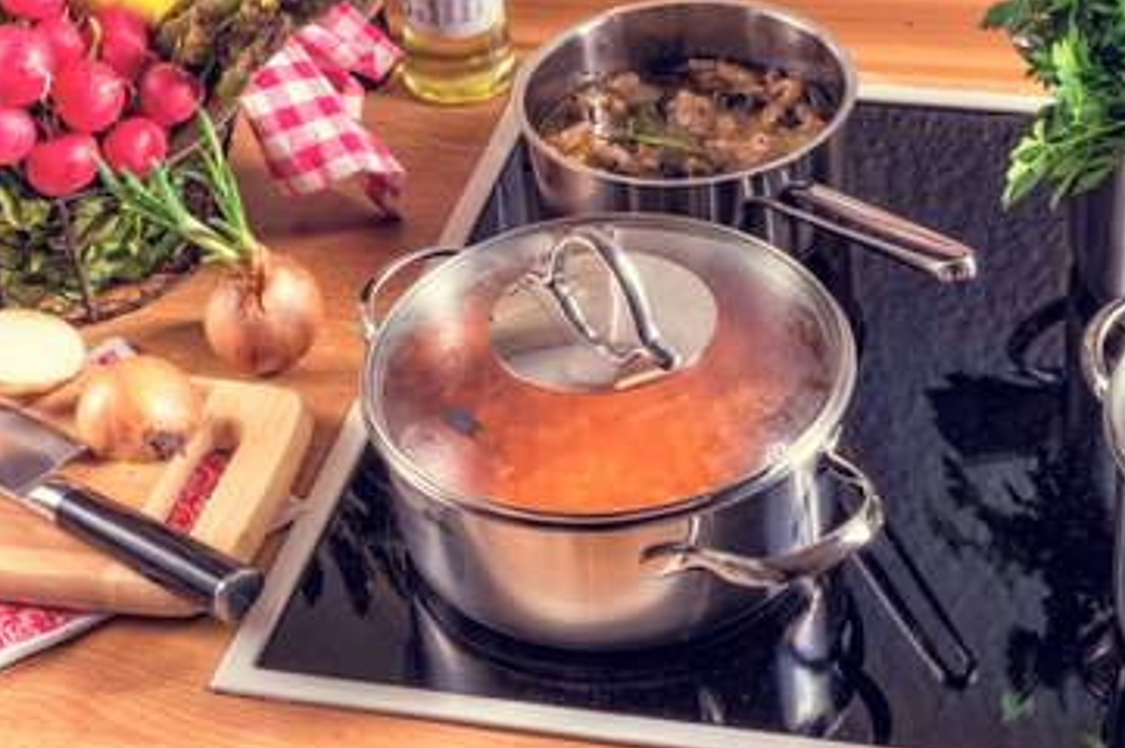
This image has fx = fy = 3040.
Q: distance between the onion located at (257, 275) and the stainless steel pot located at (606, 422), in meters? 0.29 metres
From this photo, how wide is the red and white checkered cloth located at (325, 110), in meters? 0.10 metres
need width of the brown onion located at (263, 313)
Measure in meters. 0.07 metres
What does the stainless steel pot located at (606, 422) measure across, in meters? 0.25 metres
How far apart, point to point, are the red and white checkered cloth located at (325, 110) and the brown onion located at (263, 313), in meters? 0.17 metres
